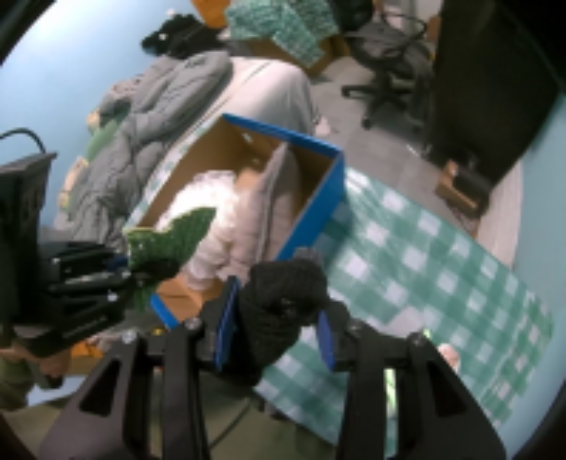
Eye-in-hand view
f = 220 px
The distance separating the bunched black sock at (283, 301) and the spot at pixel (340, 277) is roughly 23.8 cm.
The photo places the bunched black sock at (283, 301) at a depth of 8.5 cm.
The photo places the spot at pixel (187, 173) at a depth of 34.4 cm.
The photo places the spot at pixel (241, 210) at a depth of 28.8 cm.
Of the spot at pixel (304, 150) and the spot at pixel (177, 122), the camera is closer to the spot at pixel (304, 150).
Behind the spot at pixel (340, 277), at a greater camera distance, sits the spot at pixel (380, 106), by 78.3 cm.
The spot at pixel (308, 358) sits 27.5 cm from the camera.
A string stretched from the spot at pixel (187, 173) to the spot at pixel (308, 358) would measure 35.1 cm.
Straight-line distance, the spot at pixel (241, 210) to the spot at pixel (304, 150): 11.9 cm.
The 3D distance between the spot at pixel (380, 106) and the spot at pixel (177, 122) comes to 117.1 cm.
